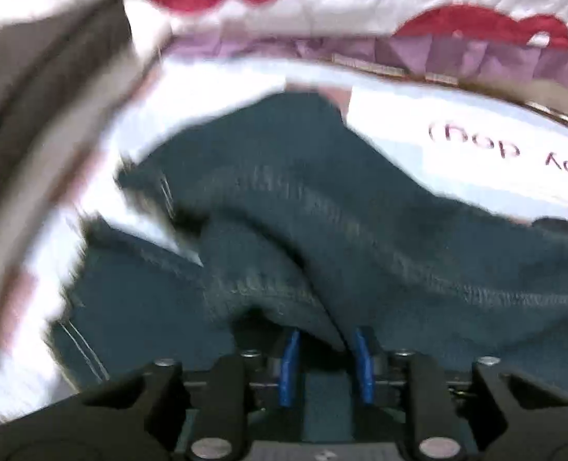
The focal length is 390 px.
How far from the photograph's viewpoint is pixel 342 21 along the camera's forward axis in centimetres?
36.4

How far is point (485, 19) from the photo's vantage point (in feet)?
1.01

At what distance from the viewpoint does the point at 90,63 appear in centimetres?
29.8

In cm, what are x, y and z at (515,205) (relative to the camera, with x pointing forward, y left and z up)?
(29.1, -19.7, 2.3)

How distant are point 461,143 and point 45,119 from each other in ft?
1.20

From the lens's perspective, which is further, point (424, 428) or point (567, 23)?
point (567, 23)

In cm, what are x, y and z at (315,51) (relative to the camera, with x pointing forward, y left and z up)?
(40.1, -3.1, 20.0)

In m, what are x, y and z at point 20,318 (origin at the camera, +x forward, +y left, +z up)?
(0.240, 0.202, -0.063)

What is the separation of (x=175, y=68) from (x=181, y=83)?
34mm

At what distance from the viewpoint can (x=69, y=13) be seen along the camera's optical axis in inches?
11.62

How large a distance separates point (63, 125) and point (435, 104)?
0.35 m

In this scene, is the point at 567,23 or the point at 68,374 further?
the point at 567,23

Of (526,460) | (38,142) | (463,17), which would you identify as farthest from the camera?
(463,17)

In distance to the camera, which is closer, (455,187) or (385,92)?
(455,187)

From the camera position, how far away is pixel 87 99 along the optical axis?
31.5 cm

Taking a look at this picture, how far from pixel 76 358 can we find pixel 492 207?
335mm

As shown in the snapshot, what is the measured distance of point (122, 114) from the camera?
361mm

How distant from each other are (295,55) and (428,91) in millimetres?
150

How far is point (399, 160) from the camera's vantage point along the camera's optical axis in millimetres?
318

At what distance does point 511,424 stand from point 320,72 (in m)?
0.39

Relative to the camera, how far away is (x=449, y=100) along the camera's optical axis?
0.36 metres

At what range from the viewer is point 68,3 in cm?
41.0

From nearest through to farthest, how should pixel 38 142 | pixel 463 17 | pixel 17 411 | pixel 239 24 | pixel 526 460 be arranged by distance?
pixel 526 460 → pixel 17 411 → pixel 38 142 → pixel 463 17 → pixel 239 24
